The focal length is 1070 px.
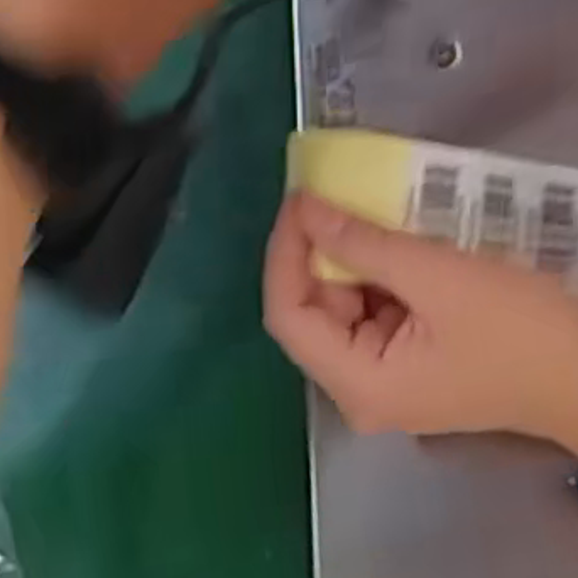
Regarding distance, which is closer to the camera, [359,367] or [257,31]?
[359,367]

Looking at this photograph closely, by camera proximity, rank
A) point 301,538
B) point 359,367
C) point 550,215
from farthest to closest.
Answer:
point 301,538 > point 550,215 > point 359,367

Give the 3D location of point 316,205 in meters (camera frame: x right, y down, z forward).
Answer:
(0.010, -0.029, 0.367)

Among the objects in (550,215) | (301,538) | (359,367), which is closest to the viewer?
(359,367)

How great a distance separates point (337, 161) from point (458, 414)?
9.7cm

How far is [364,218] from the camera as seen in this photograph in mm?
363

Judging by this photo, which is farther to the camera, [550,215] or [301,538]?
[301,538]

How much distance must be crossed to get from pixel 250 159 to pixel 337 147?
9.0cm

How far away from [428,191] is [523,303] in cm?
5.4

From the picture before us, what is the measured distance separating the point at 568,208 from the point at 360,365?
108mm

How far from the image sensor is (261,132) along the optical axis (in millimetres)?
458

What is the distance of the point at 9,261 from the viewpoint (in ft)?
0.979

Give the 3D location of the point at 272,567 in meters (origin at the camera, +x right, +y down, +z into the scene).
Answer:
(-0.007, 0.114, 0.431)

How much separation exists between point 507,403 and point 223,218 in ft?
0.510

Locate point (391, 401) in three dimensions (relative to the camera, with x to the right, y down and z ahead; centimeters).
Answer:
(3.4, 3.7, 34.9)

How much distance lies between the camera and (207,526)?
429mm

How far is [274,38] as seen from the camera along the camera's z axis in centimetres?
45.0

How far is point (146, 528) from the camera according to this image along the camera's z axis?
16.78 inches

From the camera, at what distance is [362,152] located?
37.4 centimetres

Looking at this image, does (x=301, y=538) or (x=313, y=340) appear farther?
(x=301, y=538)

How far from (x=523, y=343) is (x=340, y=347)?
0.199ft

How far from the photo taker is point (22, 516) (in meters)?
0.420

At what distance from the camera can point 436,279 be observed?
354 millimetres
